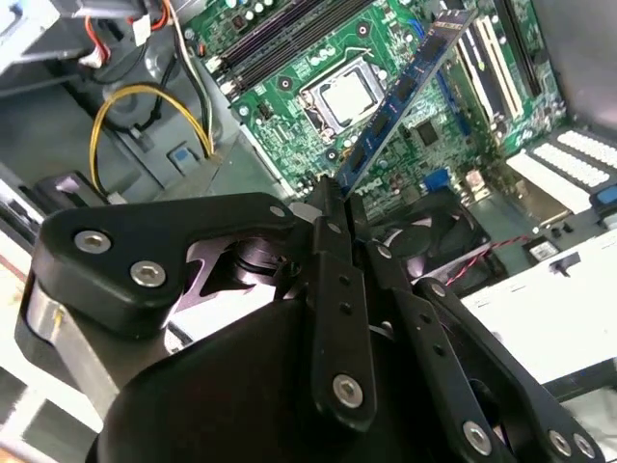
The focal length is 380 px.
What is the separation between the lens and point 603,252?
218 millimetres

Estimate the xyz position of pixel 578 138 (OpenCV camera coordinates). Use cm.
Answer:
(22.4, -7.5, 31.2)

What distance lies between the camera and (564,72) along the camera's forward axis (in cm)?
30.5

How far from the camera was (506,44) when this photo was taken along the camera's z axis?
0.300 m

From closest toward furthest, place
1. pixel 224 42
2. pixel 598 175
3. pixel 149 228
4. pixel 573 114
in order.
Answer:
pixel 149 228 < pixel 598 175 < pixel 224 42 < pixel 573 114

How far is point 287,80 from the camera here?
0.320 metres

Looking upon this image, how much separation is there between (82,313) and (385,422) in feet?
0.196

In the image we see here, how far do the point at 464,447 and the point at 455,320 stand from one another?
0.048m

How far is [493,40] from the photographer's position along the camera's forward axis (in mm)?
295

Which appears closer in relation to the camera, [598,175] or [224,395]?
[224,395]

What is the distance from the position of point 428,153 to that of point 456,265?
0.148 m

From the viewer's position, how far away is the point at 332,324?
0.077m

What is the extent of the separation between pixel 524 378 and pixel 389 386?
0.037 metres

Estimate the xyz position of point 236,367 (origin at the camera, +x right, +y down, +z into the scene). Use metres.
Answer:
(-0.012, 0.024, 0.067)

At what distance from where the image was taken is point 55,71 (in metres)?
0.273

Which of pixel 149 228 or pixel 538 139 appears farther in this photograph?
pixel 538 139

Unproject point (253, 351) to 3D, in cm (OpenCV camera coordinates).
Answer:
(-1.0, 2.3, 7.1)

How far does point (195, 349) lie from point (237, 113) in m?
0.297

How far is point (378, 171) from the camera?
1.181ft

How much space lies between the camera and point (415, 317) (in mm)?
91

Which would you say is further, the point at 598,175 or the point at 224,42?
the point at 224,42

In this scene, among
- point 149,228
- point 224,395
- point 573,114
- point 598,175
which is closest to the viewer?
point 224,395

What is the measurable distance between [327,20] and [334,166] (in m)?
0.121
